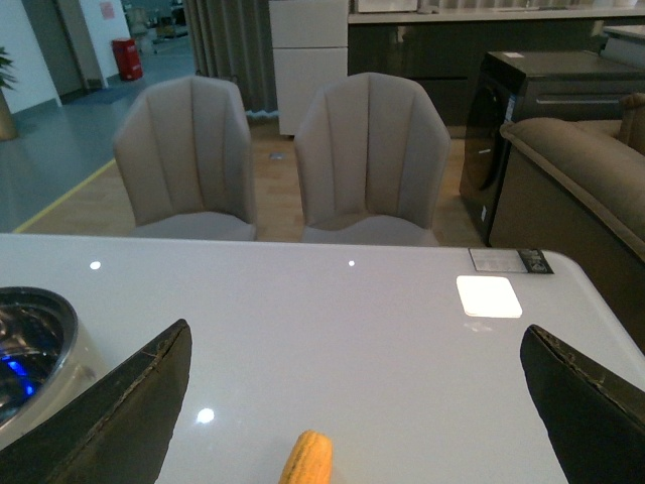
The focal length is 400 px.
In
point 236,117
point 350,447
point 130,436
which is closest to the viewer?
point 130,436

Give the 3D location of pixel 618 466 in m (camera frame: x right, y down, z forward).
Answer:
(0.053, 0.040, 0.072)

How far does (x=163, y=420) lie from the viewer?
8.6cm

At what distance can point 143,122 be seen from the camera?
1.16 m

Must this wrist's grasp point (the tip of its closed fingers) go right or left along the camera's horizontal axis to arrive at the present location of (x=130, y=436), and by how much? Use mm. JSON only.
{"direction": "left", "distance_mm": 44}

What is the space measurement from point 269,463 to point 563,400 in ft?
1.31

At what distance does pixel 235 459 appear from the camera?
42.3 centimetres

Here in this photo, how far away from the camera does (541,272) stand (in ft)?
2.33

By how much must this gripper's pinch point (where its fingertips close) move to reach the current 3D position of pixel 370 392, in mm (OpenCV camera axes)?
(52, 161, 404)

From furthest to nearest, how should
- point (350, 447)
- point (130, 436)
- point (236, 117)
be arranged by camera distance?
1. point (236, 117)
2. point (350, 447)
3. point (130, 436)

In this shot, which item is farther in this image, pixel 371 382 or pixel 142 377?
pixel 371 382

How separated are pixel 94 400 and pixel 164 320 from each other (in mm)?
595

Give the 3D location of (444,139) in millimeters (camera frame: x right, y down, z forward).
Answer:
(330, -290, 1081)

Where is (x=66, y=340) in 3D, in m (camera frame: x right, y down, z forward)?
(-0.250, 0.091, 0.387)

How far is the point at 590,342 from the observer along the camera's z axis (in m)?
0.58

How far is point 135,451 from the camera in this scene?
0.08 metres

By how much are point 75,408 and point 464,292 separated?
2.175 feet

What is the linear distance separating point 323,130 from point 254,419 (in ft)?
2.76

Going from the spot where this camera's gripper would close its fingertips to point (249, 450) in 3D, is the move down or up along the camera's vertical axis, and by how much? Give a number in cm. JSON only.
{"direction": "down", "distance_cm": 19.8}

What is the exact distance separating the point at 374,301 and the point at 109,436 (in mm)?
602

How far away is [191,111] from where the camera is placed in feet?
3.86

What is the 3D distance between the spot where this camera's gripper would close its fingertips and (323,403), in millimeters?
422

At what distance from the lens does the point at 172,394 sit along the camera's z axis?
89mm

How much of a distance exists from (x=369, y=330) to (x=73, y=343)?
0.38m

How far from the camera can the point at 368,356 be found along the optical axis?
558 millimetres

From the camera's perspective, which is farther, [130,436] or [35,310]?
[35,310]

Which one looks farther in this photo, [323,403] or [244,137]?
[244,137]
